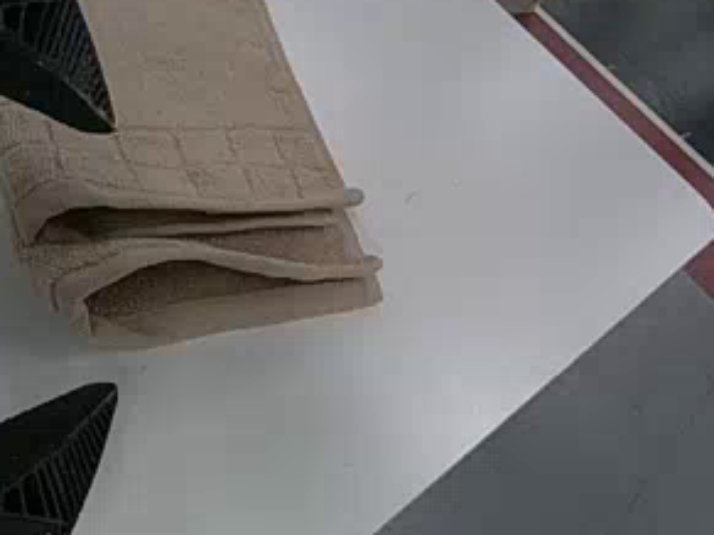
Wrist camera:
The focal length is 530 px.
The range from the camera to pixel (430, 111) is forty-two centimetres.
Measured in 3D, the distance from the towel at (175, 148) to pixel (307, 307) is eleven centimetres.
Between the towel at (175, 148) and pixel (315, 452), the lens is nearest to pixel (315, 452).
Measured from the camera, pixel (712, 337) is one hundred eighty-nine centimetres away.
